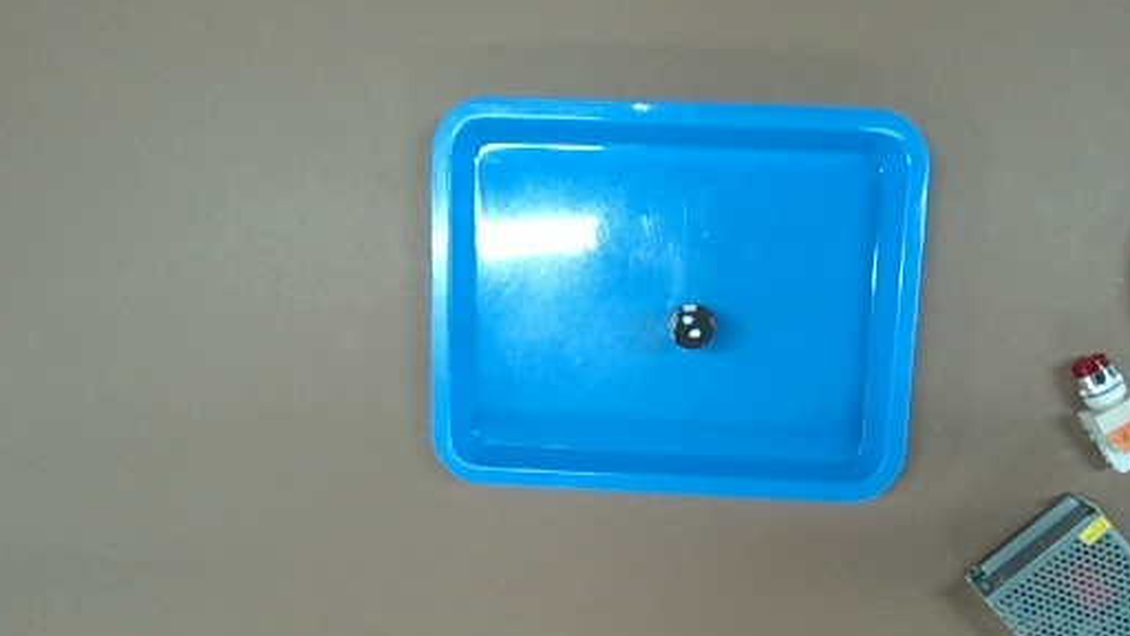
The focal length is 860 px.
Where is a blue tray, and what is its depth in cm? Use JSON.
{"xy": [590, 221], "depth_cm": 60.7}
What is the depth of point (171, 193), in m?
0.62
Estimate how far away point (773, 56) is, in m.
0.59
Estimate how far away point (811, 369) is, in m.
0.62
